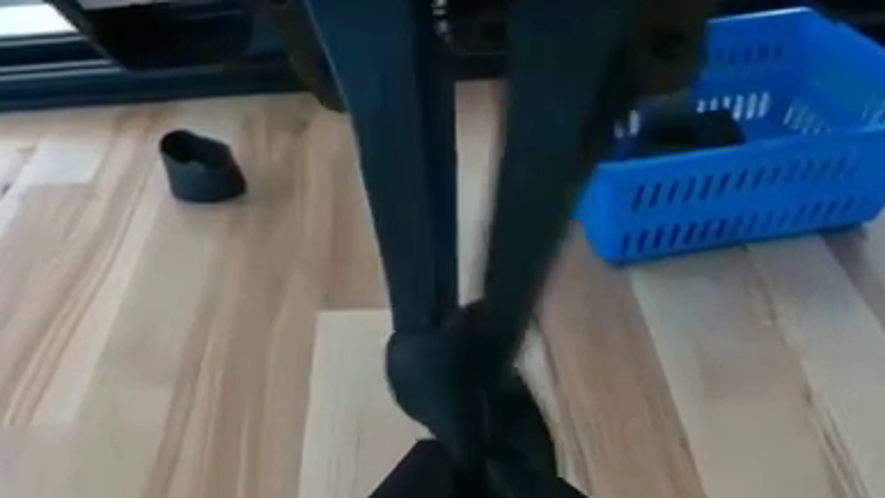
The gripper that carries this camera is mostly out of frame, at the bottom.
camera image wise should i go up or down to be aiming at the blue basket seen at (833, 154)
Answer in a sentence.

Shift up, then it points at the blue basket.

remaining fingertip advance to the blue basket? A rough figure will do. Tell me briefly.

0.20m forward.

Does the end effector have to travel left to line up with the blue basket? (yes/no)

no

